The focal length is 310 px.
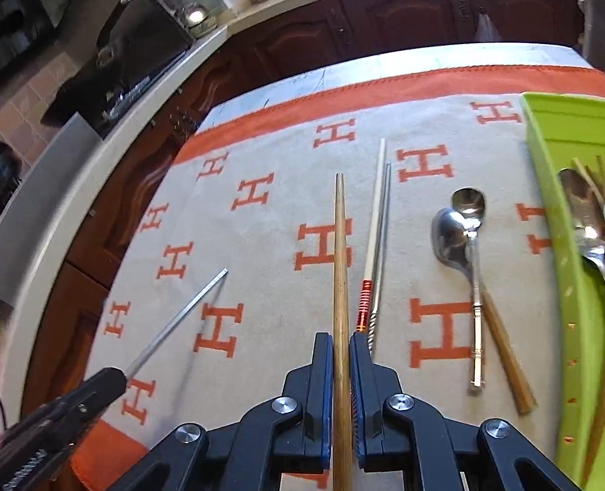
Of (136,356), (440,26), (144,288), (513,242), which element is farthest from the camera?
(440,26)

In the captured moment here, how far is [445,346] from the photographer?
16.2cm

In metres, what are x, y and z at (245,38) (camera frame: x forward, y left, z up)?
(0.827, 0.200, 0.663)

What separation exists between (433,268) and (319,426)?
0.496 ft

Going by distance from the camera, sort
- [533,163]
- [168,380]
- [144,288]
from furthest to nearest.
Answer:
[144,288] → [168,380] → [533,163]

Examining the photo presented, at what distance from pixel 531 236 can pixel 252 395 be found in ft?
0.74

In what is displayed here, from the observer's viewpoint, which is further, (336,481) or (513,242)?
(513,242)

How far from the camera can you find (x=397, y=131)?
0.942 ft

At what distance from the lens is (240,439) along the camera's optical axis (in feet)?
0.21

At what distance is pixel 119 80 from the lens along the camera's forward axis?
66.4 cm

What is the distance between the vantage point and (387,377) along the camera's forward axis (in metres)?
0.09

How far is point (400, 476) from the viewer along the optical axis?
129 mm

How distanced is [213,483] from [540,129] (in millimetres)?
315

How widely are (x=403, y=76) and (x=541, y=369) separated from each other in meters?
0.37

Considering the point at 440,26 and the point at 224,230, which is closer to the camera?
the point at 224,230

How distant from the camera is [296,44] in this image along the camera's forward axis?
829 mm

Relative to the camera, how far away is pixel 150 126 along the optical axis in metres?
0.57

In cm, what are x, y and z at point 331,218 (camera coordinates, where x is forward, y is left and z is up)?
(25.6, -2.4, 2.2)

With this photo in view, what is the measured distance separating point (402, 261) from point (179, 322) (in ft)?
0.66

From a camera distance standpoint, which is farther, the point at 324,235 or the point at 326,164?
the point at 326,164

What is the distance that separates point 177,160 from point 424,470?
529 mm

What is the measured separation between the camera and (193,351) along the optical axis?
9.52 inches

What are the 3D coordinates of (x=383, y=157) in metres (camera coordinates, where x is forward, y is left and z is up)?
(0.272, -0.072, 0.082)
